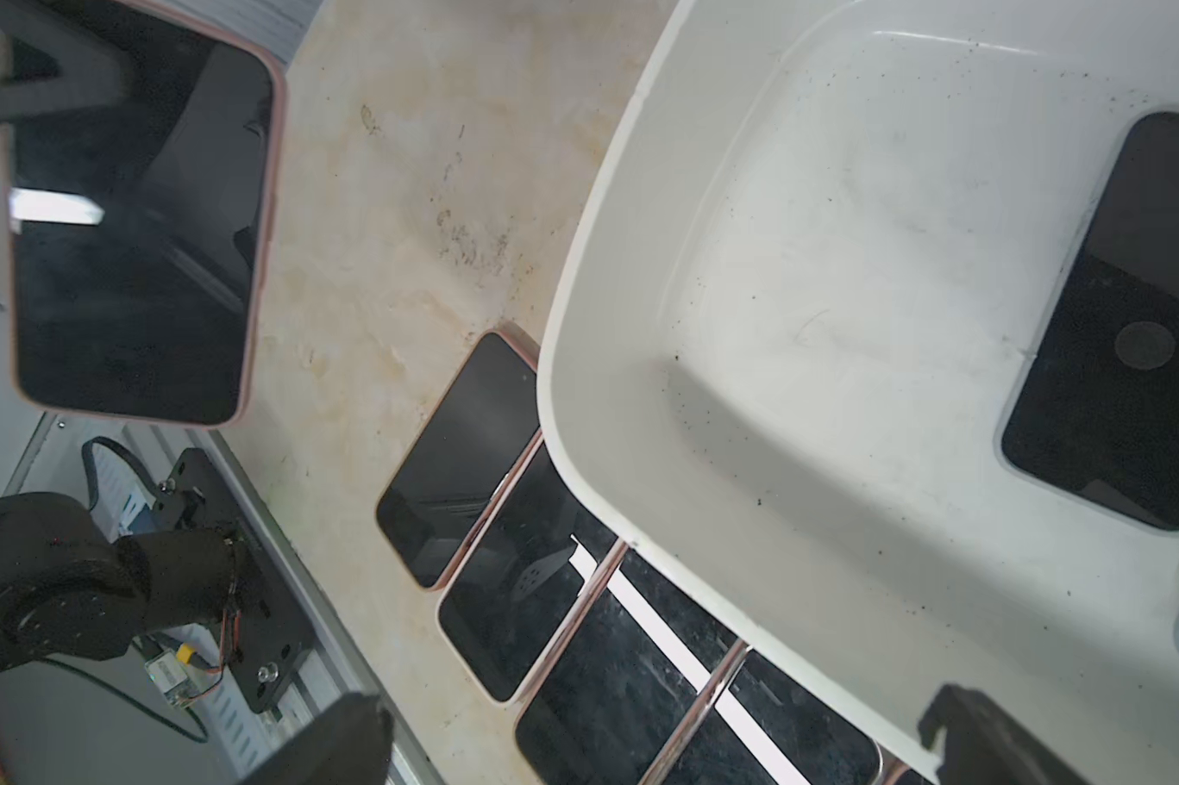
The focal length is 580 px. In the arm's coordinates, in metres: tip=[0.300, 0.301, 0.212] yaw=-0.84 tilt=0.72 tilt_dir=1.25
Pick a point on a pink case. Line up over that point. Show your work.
Pink case: pixel (130, 207)
Spot straight below the gripper: (829, 542)
Error right in the picture ≈ -0.199 m
Error up in the picture ≈ 0.111 m
Picture right, in the arm's axes = (cos(yaw), sin(yaw)) = (cos(-0.84), sin(-0.84)) = (0.667, -0.745)
Picture up, in the arm's axes = (-sin(yaw), cos(yaw)) = (0.745, 0.667)
Move = error right × picture right + error up × picture up = -0.199 × (0.667, -0.745) + 0.111 × (0.745, 0.667) = (-0.050, 0.222) m
Target = tip + move = (0.300, 0.301) + (-0.050, 0.222) = (0.250, 0.523) m
Distance to move = √((-0.050)² + 0.222²) = 0.228 m
Lined up before moving (within 0.02 m)? 0.228 ≥ 0.02, so no
